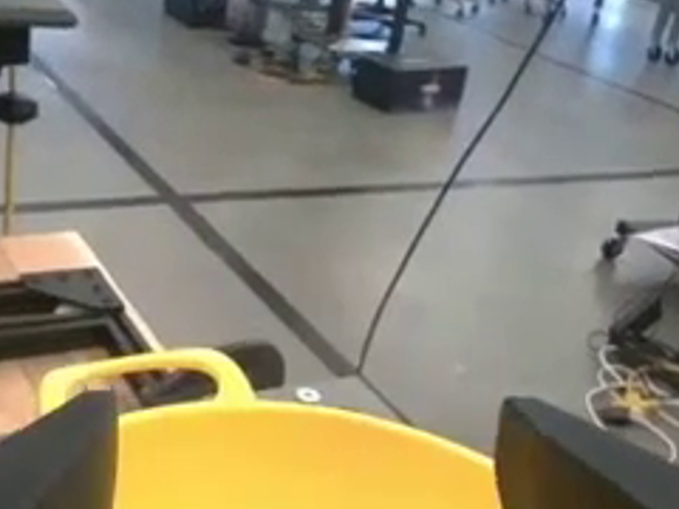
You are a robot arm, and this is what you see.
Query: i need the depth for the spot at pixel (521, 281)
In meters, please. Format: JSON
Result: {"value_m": 3.08}
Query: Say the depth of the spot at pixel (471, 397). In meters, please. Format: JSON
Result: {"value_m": 2.37}
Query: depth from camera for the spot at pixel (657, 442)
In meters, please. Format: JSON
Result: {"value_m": 2.29}
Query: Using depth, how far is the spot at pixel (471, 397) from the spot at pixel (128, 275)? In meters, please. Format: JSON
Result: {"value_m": 1.00}
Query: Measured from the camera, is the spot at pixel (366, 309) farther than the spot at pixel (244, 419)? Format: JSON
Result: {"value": true}
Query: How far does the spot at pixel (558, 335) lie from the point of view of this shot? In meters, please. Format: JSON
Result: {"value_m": 2.77}
